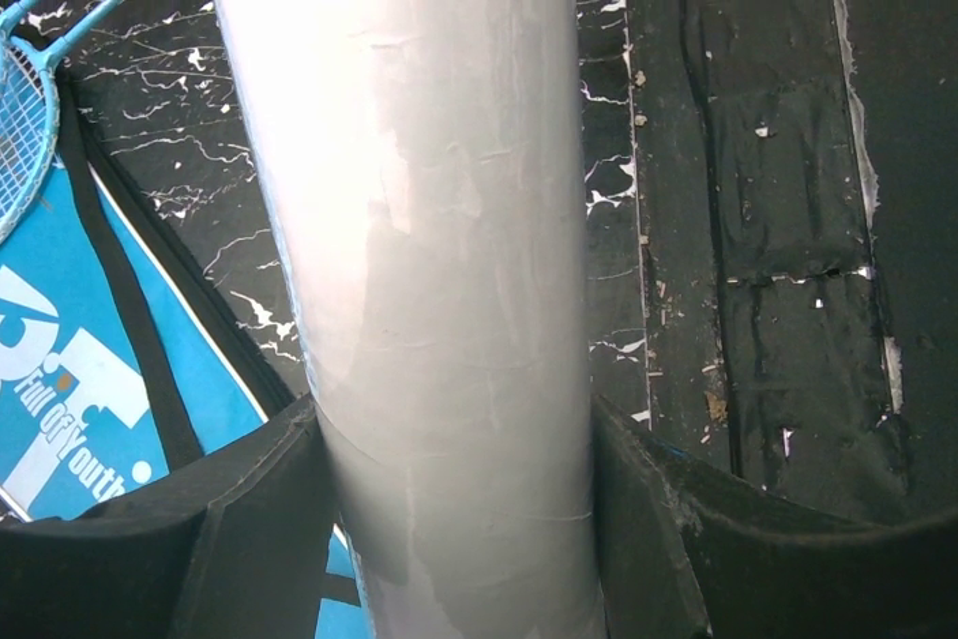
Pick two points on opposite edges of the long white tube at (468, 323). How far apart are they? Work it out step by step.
True span ≈ 5.0 cm
Edge pixels: (299, 332), (584, 318)
Apparent span = √((584 − 299)² + (332 − 318)²) = 285 px
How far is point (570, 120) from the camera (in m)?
0.095
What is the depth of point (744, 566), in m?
0.061
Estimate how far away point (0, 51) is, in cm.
41.3
